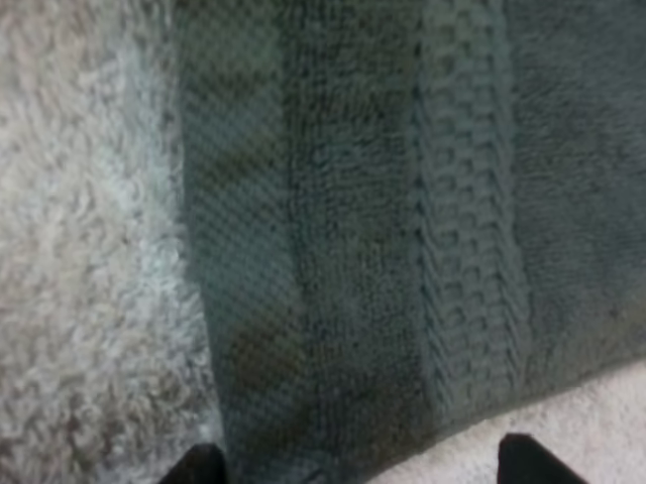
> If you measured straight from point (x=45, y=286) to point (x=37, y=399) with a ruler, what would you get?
That's roughly 0.018 metres.
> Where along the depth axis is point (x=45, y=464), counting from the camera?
Close to 0.101 metres.
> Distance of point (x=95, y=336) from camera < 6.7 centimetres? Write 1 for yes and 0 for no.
0
